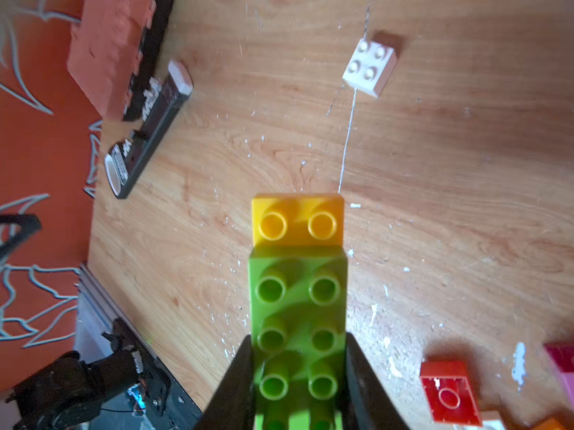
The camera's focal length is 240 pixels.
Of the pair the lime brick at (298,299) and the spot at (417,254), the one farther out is the spot at (417,254).
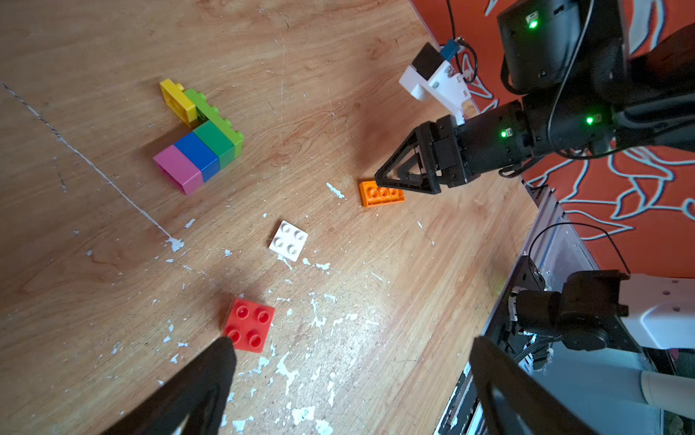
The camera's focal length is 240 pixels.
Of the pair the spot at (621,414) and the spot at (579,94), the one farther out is the spot at (621,414).
